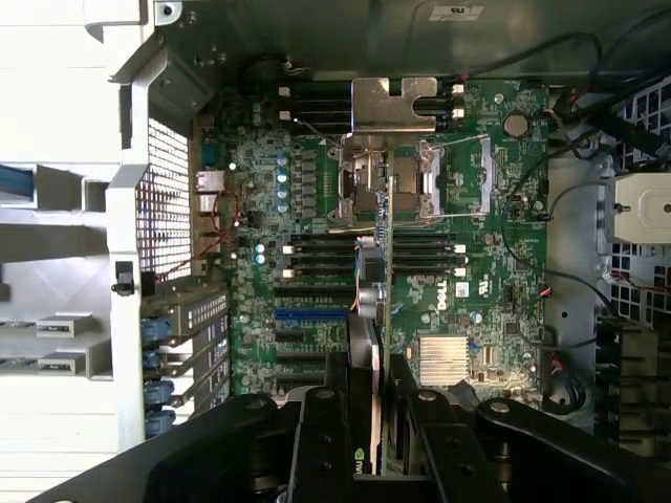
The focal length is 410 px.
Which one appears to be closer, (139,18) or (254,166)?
(139,18)

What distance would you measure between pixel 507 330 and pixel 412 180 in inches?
6.24

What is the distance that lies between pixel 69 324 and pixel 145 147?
0.755 feet

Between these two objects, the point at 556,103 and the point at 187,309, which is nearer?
the point at 187,309

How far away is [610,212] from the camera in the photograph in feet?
0.930

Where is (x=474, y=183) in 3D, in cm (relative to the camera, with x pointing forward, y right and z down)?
(36.1, 12.2, -6.4)

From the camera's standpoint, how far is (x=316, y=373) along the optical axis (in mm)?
377

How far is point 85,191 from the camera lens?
352 millimetres

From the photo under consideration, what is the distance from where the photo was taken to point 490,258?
1.194ft

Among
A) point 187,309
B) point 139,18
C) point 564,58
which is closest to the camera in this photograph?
point 139,18

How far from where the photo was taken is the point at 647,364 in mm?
293

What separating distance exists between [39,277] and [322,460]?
16.91 inches

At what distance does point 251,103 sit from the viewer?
0.366 m

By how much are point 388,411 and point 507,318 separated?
27.1 centimetres

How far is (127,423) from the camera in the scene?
0.228 m

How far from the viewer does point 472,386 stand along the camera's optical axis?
36.9 cm

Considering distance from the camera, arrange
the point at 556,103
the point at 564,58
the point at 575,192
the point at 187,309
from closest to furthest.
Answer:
the point at 187,309 < the point at 564,58 < the point at 556,103 < the point at 575,192

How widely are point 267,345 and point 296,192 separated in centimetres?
14.2

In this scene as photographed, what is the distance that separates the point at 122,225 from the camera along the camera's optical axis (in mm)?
223

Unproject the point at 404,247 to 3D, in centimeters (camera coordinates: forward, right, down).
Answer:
(36.4, 6.1, -0.8)

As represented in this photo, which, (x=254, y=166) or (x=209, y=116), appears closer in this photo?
(x=209, y=116)

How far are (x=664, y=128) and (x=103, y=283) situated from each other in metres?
0.490

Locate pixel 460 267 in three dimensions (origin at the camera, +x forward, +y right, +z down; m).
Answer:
(0.360, 0.110, 0.010)
